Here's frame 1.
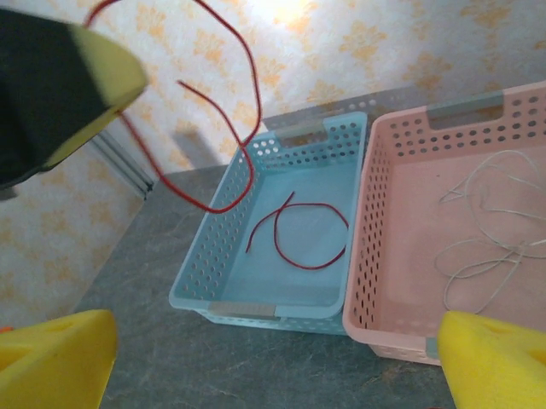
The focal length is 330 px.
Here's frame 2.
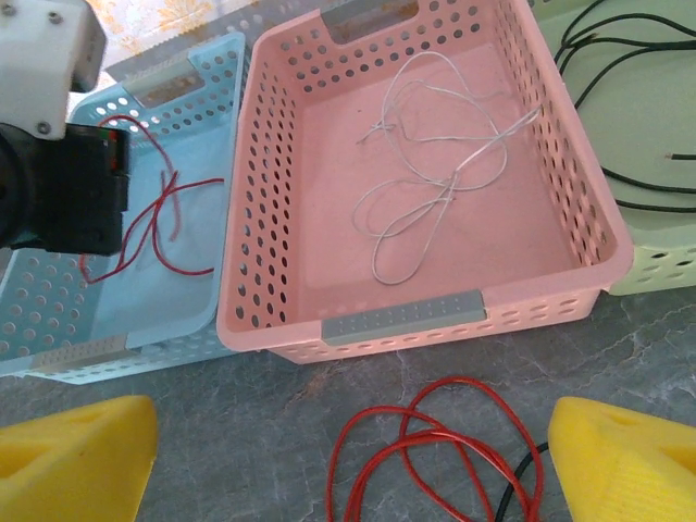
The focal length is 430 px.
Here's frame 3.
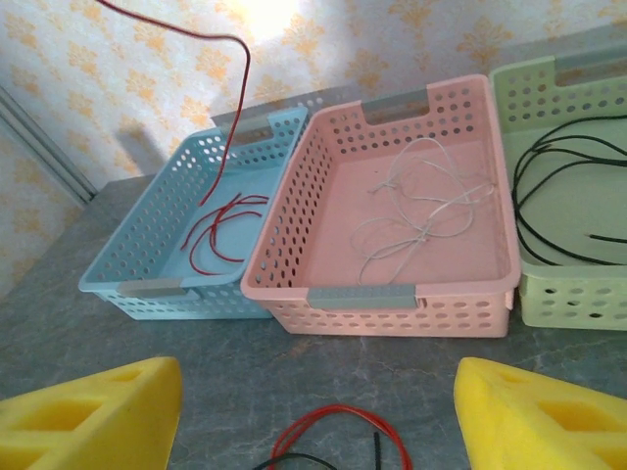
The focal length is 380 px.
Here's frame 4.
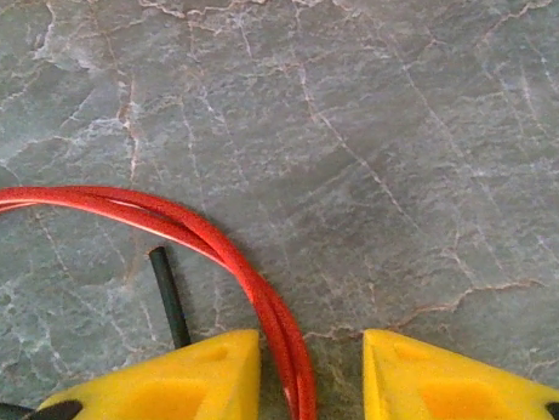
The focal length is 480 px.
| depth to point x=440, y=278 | 9.3 centimetres |
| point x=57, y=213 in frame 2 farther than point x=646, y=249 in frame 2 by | 2.8 centimetres |
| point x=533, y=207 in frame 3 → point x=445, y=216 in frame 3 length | 8.3 centimetres |
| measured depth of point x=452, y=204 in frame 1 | 39.4 centimetres |
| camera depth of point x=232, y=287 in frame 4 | 9.9 centimetres |
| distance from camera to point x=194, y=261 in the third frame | 49.4 centimetres |
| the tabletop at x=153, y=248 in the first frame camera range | 60.1 centimetres |
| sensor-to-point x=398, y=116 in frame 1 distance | 42.1 centimetres |
